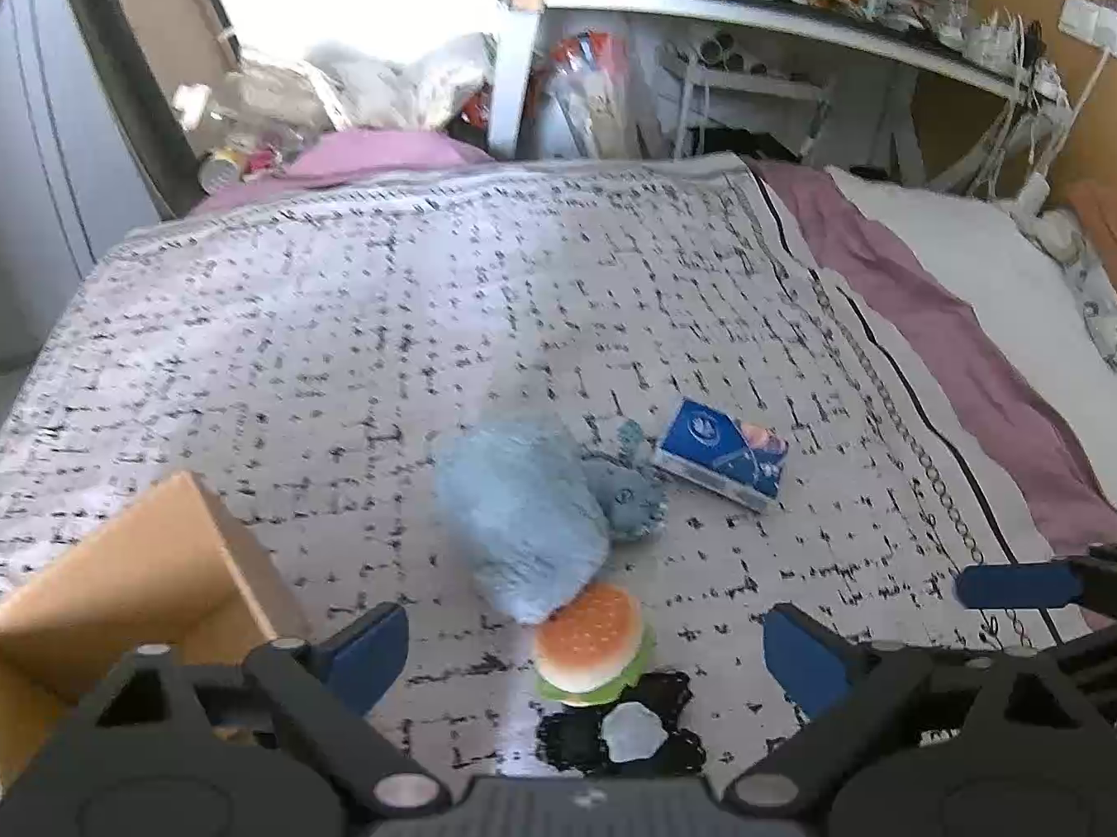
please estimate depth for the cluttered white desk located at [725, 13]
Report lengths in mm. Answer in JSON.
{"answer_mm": 580}
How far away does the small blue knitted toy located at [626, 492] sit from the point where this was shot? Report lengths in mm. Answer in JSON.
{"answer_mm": 323}
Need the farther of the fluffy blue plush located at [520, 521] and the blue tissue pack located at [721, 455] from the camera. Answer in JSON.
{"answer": "blue tissue pack"}
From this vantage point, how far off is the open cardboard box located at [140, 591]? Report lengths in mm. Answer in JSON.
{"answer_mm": 233}
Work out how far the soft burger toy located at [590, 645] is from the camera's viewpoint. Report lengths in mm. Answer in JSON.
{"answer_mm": 254}
